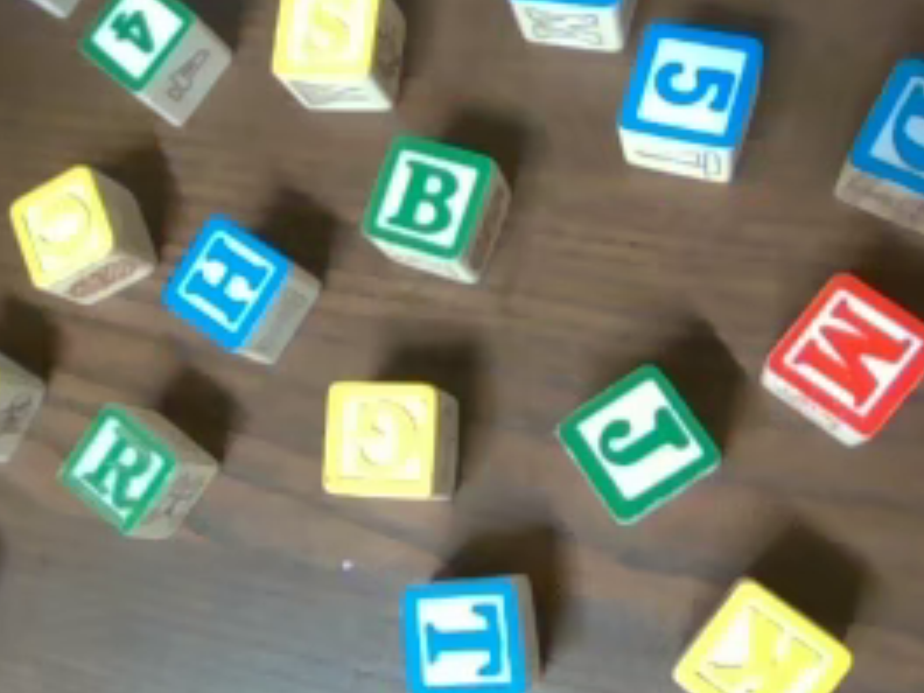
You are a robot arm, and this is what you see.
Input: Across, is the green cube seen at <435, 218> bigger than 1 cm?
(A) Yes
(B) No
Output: A
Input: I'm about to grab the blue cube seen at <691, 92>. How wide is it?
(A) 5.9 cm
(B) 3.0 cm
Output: B
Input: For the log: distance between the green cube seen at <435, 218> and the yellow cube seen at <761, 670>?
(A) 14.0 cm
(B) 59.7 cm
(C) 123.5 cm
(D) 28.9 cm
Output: A
